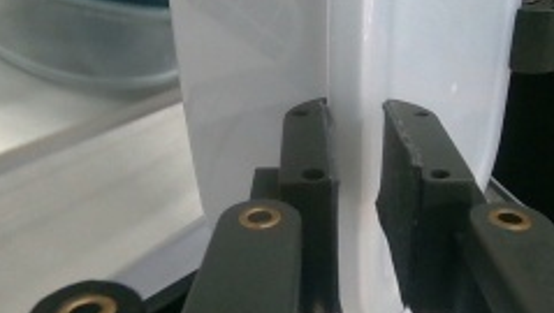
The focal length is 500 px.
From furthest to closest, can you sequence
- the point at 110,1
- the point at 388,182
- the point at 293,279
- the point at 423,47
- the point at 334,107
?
the point at 110,1
the point at 423,47
the point at 334,107
the point at 388,182
the point at 293,279

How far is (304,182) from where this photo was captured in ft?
0.276

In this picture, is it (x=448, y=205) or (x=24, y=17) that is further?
(x=24, y=17)

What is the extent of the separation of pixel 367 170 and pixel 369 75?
0.080ft

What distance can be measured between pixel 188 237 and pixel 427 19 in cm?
32.9

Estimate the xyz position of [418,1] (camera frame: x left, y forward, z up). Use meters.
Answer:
(-0.044, 0.152, 0.048)

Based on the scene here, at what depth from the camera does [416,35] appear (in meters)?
0.157

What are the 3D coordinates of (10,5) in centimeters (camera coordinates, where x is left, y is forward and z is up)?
(11.5, 22.8, 6.5)

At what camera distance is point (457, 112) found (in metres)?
0.179

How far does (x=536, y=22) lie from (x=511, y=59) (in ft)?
0.055

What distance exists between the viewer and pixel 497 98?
189 millimetres

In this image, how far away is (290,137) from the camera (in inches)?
3.99

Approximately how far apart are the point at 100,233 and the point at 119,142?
0.303ft

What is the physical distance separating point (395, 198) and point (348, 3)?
4.8 centimetres

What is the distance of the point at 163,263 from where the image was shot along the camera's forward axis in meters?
0.419

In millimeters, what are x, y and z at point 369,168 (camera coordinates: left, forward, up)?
(-24, 129, -3)

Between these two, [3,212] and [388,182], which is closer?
[388,182]

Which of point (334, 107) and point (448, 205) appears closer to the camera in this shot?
point (448, 205)

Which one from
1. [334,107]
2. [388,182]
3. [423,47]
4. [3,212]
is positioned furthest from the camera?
[3,212]

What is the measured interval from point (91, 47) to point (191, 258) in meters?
0.238

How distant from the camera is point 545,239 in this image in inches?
2.70

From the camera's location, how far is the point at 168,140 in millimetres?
480

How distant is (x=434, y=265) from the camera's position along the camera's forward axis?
87 millimetres
